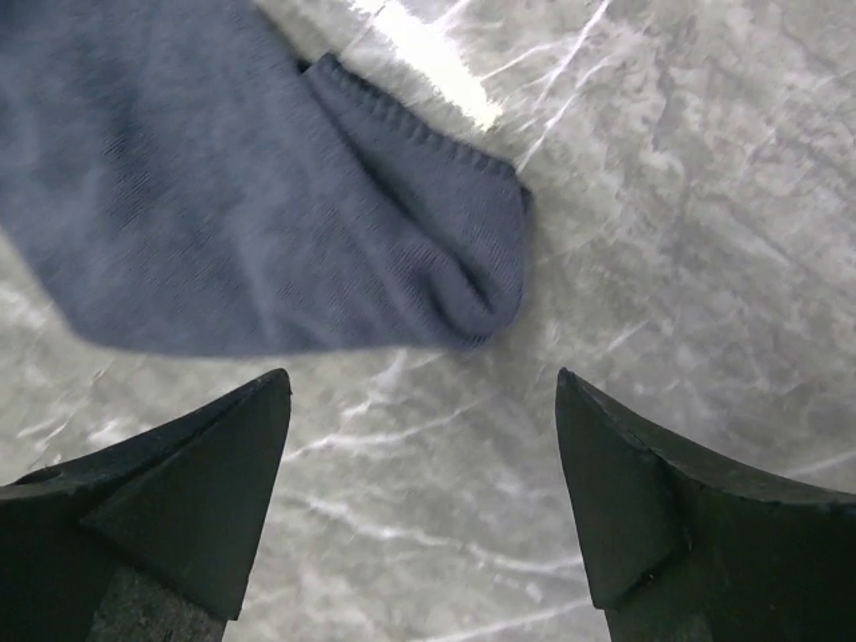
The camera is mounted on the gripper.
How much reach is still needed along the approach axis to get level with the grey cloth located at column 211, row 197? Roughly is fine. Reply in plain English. Along the tool axis, the grey cloth located at column 211, row 197 sits beyond the tool tip by 3 inches.
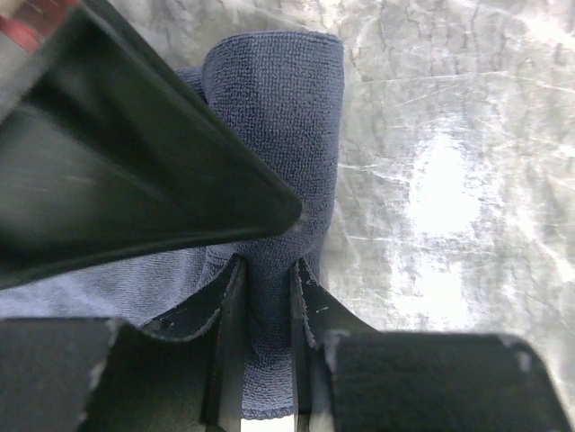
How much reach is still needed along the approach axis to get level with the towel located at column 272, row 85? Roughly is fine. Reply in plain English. Along the tool axis, the towel located at column 272, row 85 sits beyond the tool tip by 1 inch.
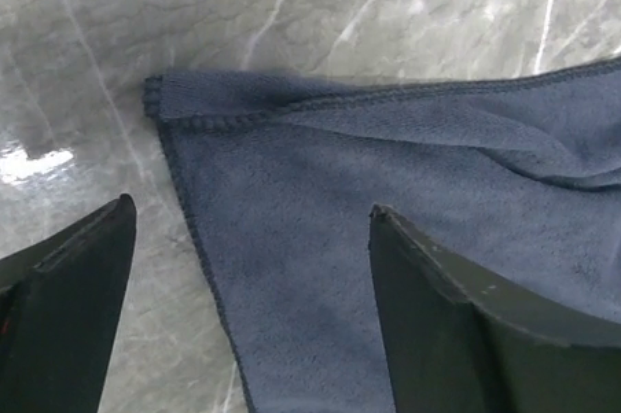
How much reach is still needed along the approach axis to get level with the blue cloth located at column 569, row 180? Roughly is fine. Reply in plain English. Along the tool axis, the blue cloth located at column 569, row 180 sits beyond the tool tip by 3 inches.
